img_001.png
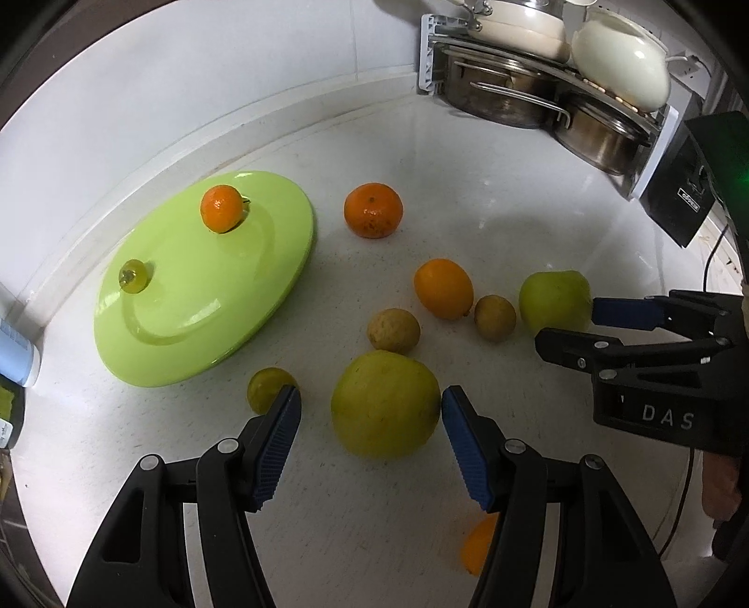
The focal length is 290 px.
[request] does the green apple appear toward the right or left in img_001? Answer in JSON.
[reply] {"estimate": "right"}
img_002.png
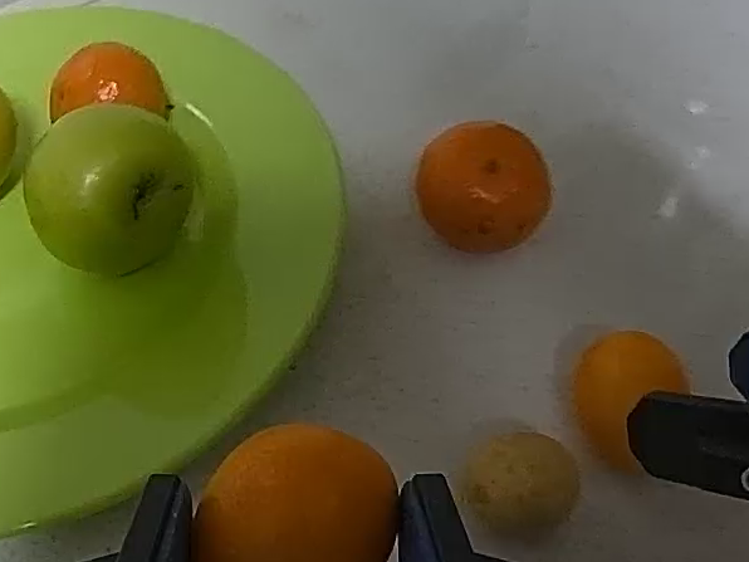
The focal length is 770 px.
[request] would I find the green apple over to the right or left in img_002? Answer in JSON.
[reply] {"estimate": "left"}
